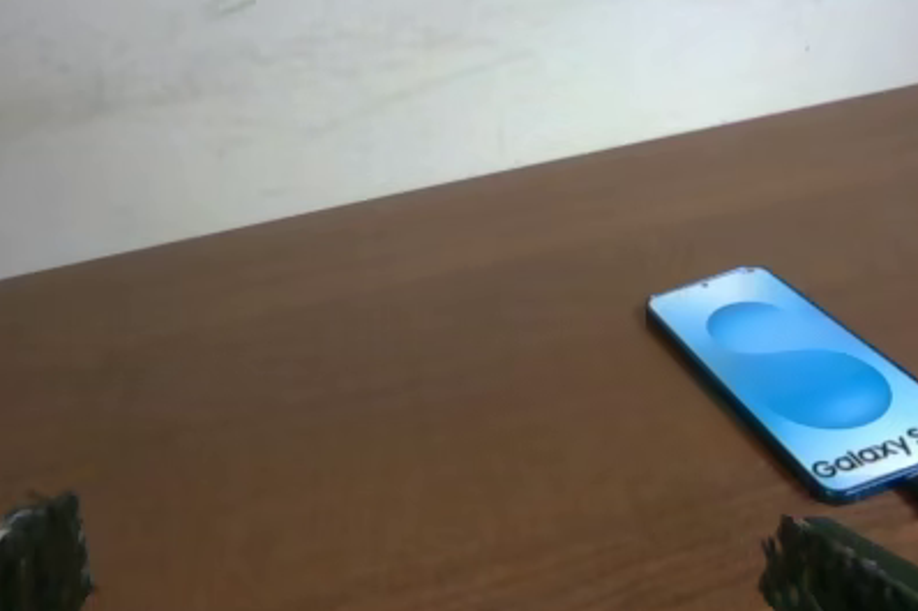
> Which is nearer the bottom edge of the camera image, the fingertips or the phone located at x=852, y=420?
The fingertips are closer to the bottom edge than the phone located at x=852, y=420.
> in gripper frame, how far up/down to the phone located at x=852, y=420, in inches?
It's 4.8 inches down.
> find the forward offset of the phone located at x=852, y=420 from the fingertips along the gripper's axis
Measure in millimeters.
192 millimeters ahead.
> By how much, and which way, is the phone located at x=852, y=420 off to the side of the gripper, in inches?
From here, 7.0 inches to the right.
